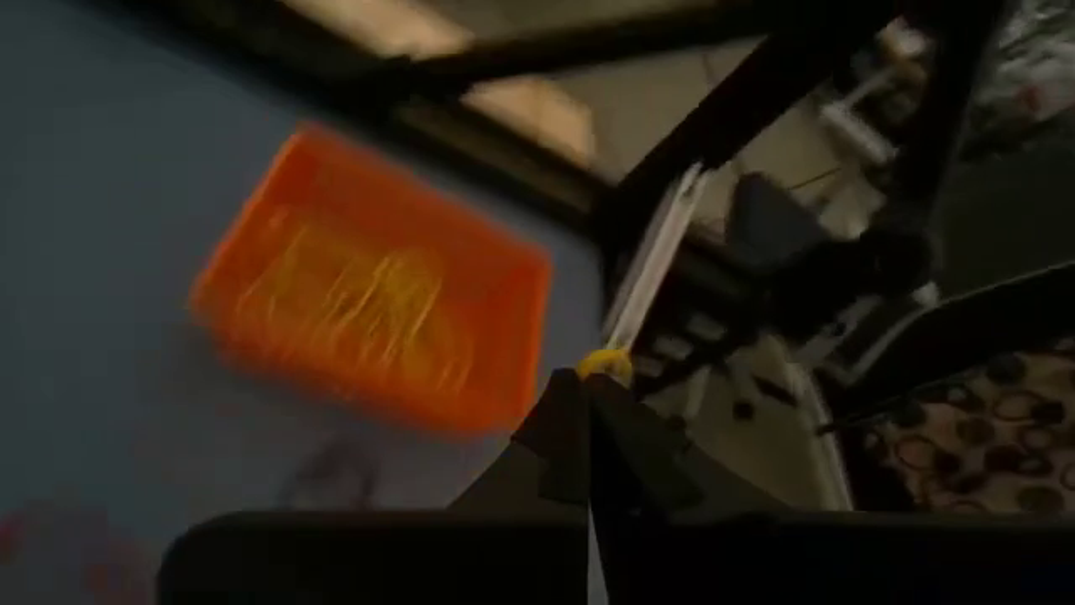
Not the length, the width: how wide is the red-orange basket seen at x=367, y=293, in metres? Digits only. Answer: 0.151
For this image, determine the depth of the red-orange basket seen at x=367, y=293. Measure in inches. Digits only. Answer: 11.3
